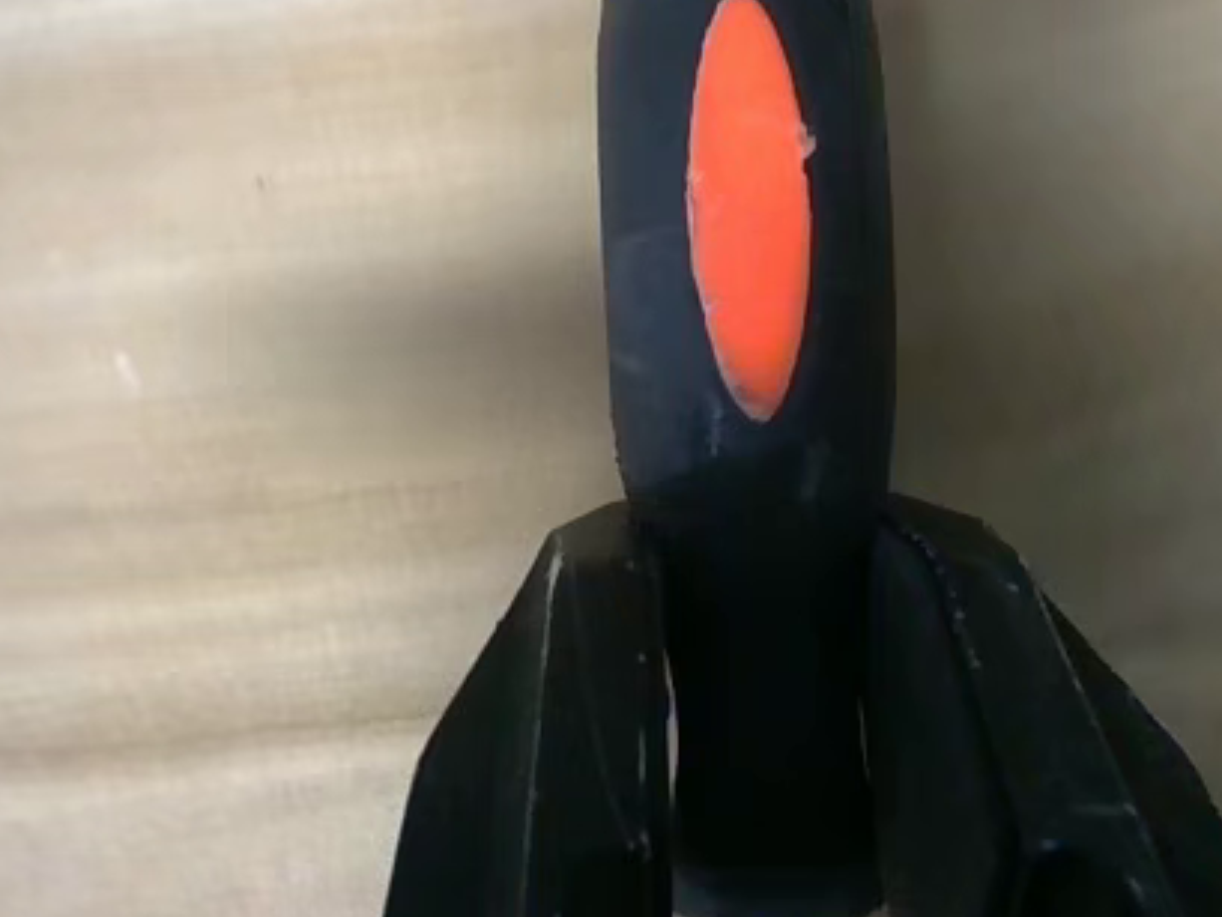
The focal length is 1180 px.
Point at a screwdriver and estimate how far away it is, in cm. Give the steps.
Location: (748, 344)
Edges: (626, 487), (885, 475)
Apparent size = sqrt((885 - 626)^2 + (487 - 475)^2) = 259 px
True size: about 2.0 cm
Depth = focal length * true size / apparent size = 1180 * 2.0 / 259 = 9.1 cm
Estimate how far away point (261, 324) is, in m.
0.120
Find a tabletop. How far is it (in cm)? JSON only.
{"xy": [64, 315], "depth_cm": 12.2}
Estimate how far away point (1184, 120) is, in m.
0.107
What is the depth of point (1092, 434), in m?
0.108
